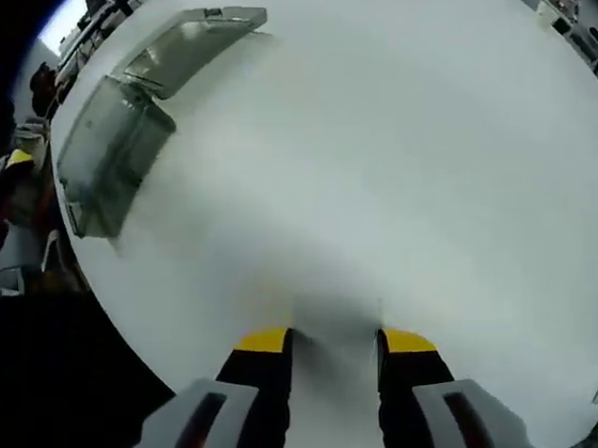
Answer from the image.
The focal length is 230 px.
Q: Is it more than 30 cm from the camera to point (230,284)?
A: Nope.
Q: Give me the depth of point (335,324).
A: I'd say 11.7 cm.
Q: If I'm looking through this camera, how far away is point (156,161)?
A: 15.3 cm, roughly.
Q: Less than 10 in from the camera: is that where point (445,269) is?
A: Yep.
